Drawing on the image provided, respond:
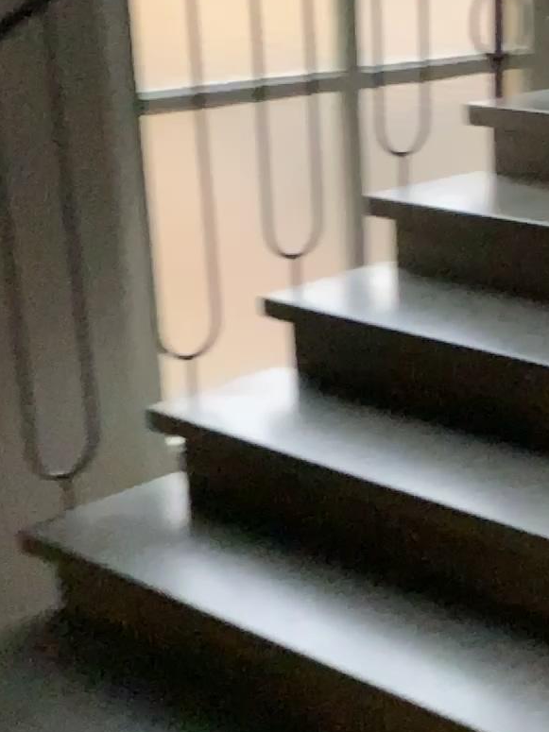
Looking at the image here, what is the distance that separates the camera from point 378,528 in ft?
8.54

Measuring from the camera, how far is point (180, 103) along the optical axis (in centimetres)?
341

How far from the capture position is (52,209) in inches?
122

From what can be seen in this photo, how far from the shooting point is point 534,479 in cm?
248

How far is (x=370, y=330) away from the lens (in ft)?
9.57

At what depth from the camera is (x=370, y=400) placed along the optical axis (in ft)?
9.70

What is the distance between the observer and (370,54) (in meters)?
3.66

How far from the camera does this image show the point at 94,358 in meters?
3.27

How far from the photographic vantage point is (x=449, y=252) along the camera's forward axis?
3.12 meters
